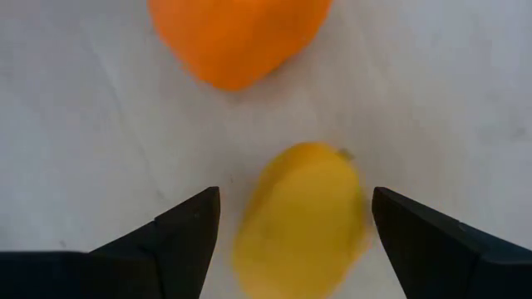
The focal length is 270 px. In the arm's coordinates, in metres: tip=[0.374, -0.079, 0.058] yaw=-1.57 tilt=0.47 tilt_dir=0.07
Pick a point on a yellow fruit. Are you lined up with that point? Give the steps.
Yellow fruit: at (301, 219)
Spot straight below the gripper: (293, 198)
Error right in the picture ≈ 0.003 m
Error up in the picture ≈ -0.009 m
Picture right, in the arm's axes = (cos(yaw), sin(yaw)) = (cos(-1.57), sin(-1.57)) = (0.001, -1.000)
Picture up, in the arm's axes = (-sin(yaw), cos(yaw)) = (1.000, 0.001)
Move = error right * picture right + error up * picture up = 0.003 * (0.001, -1.000) + (-0.009) * (1.000, 0.001) = (-0.009, -0.003) m
Target = tip + move = (0.374, -0.079) + (-0.009, -0.003) = (0.365, -0.082) m
Distance to move = sqrt((-0.009)^2 + (-0.003)^2) = 0.009 m
Lined up (within 0.02 m)? 0.009 < 0.02, so yes
